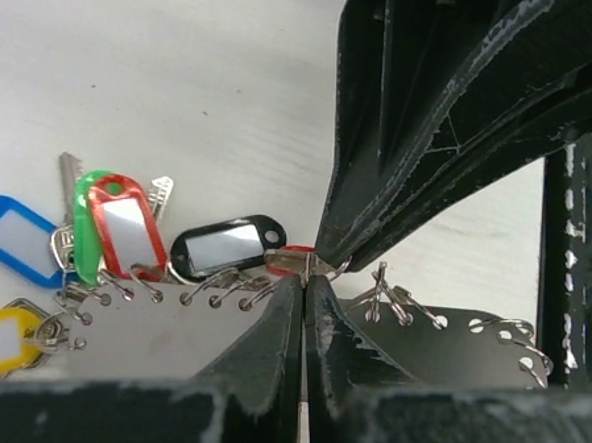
will need to grip the red tag at (124, 220), how wide is it
=> 0.8 inches
what depth is the red tag at (124, 220) at
=> 7.9 inches
Please report the distance between the lens and the small silver key at (162, 186).
=> 8.5 inches
Say how far the red tag at (124, 220) is from the small silver key at (162, 186).
=> 0.9 inches
